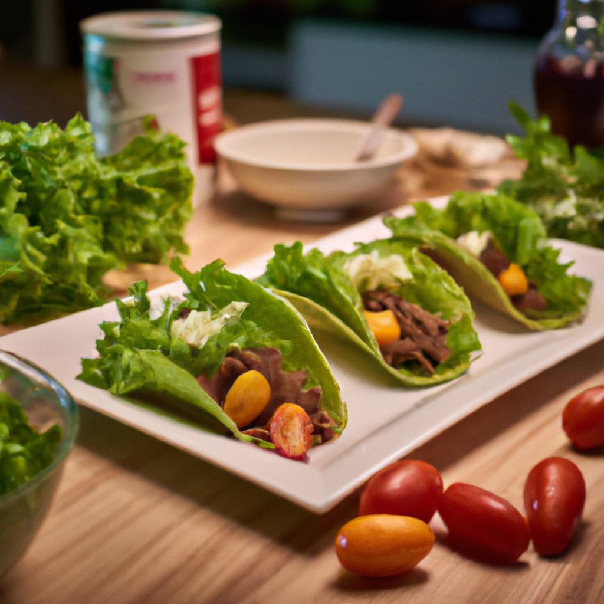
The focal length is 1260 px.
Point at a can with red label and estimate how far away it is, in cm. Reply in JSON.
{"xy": [156, 81], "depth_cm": 79.7}
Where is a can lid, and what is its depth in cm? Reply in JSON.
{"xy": [151, 25], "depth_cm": 82.0}
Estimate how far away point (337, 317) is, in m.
0.63
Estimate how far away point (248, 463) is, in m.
0.52
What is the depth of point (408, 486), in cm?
52.1
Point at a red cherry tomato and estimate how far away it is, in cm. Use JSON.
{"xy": [553, 504], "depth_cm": 52.1}
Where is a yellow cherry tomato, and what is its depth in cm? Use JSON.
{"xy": [383, 544], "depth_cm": 49.7}
